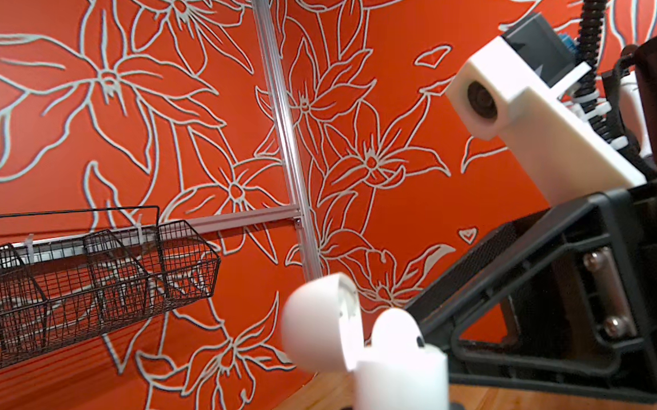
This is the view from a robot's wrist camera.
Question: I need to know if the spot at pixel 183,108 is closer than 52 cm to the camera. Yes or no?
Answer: No.

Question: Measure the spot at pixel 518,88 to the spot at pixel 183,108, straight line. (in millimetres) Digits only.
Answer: 822

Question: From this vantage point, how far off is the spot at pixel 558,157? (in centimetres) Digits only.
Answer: 15.2

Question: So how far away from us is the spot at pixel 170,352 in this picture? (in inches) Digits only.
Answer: 30.2

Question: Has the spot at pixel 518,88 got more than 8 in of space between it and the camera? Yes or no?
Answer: No.

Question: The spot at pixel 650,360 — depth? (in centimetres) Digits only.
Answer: 10.8

